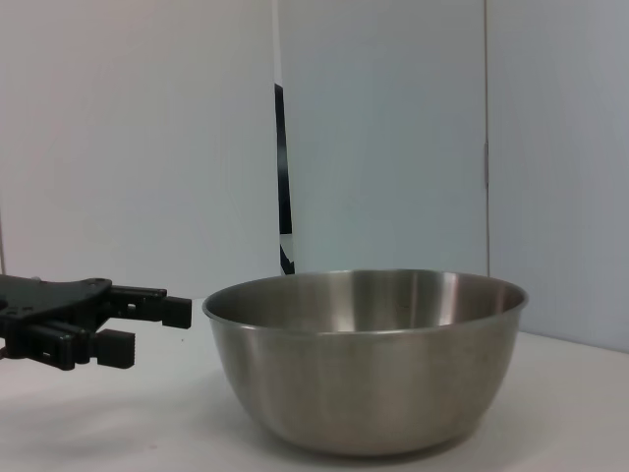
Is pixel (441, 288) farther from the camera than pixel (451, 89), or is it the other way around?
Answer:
Pixel (451, 89) is the more distant one.
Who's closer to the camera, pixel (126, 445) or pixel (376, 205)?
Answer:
Pixel (126, 445) is nearer.
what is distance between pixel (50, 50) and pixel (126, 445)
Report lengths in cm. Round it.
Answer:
I get 56 cm.
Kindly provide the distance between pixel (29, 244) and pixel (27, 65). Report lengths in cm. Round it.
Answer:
23 cm or so.
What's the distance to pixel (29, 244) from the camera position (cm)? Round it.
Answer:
Roughly 78 cm from the viewpoint.
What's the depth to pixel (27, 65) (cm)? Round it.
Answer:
Around 75 cm.
